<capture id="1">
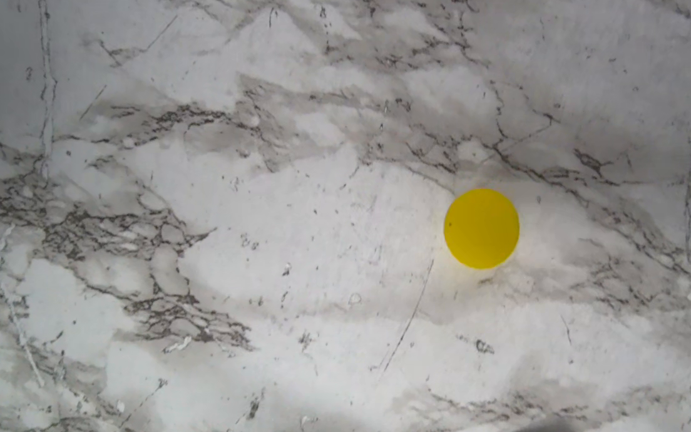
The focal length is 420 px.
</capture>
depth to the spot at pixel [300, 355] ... 20cm.
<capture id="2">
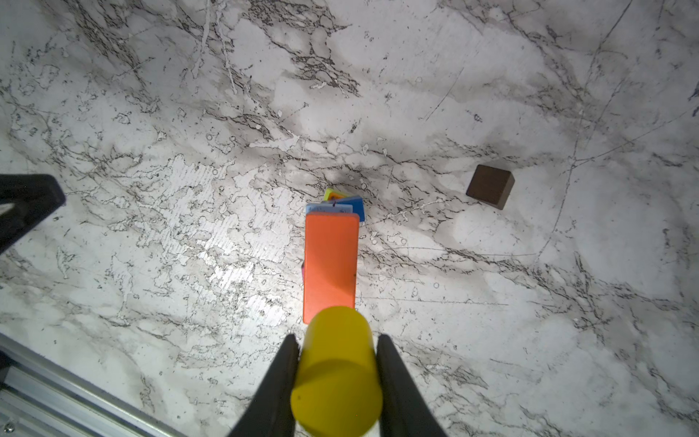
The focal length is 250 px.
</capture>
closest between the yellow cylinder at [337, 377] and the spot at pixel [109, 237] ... The yellow cylinder at [337, 377].
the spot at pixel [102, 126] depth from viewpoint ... 23cm.
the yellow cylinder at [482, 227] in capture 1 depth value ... 16cm.
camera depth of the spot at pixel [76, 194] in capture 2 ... 24cm.
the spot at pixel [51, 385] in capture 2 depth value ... 26cm.
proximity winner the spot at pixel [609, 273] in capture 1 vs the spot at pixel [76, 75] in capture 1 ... The spot at pixel [609, 273] in capture 1.
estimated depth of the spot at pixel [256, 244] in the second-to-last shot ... 21cm.
